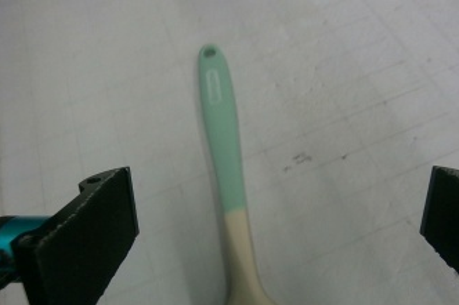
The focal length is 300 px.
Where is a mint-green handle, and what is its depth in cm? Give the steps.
Location: (219, 104)
Endpoints: (207, 130), (237, 125)
Apparent span = √((237 - 207)² + (130 - 125)²) = 30 px
Actual span ≈ 1.7 cm
Depth = focal length × actual span / apparent span = 300 × 1.7 / 30 = 17.0 cm
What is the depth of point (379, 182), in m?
0.14
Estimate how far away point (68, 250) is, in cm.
6.4
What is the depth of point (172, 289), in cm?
13.5
